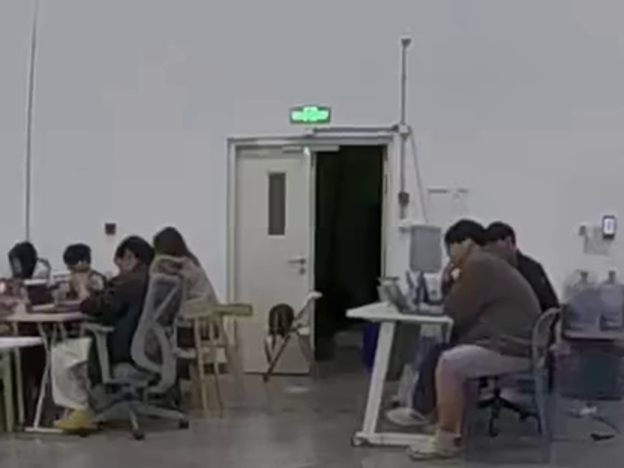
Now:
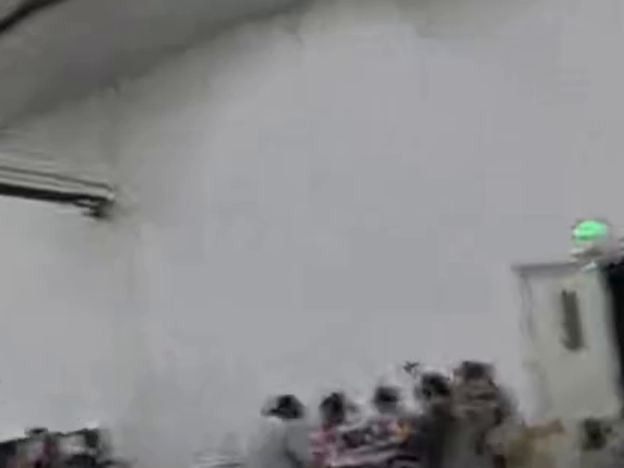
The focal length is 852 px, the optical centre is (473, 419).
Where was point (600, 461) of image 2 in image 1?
[285, 348]
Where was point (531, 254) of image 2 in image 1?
[248, 130]
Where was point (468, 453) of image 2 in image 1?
[156, 324]
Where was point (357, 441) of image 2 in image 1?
[43, 297]
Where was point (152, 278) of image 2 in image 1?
out of view
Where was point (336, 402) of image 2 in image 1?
[26, 253]
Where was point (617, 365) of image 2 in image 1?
[315, 254]
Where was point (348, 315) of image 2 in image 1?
[54, 168]
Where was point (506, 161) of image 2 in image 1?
[240, 31]
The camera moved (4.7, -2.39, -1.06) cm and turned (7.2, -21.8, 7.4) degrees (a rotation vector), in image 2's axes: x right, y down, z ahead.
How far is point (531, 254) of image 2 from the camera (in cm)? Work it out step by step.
Same point in image 1: (248, 130)
Lens distortion: too large to triangulate
Depth by eye ≈ 755.8 cm
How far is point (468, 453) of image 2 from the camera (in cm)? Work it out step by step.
Same point in image 1: (156, 324)
Lens distortion: too large to triangulate
Depth by eye ≈ 507.5 cm
